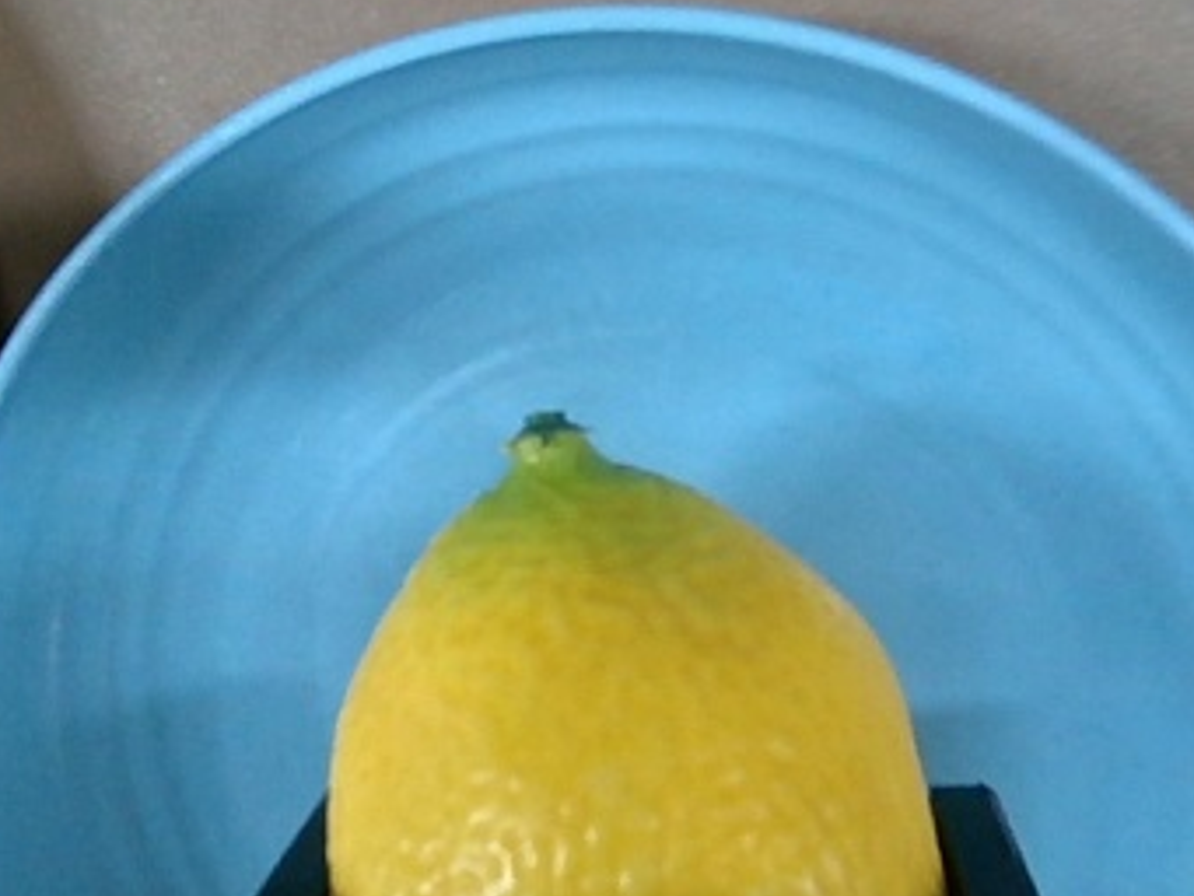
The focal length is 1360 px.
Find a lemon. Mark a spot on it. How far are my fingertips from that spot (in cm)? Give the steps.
Where the fingertips would meet: pixel (665, 834), depth ~ 16.4 cm
Lemon: pixel (632, 859), depth ~ 11.5 cm
Forward = object depth - fingertip depth = 11.5 - 16.4 = -4.9 cm
Right of the fingertips ~ 0.0 cm
Down from the fingertips ~ -1.6 cm
Straight-line distance = sqrt(forward**2 + right**2 + down**2) = sqrt((-4.9)**2 + 0.0**2 + (-1.6)**2) = 5.2 cm
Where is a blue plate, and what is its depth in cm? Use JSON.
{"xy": [835, 285], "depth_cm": 17.5}
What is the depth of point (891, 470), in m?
0.180
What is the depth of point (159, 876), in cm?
19.8
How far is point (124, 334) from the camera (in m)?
0.177
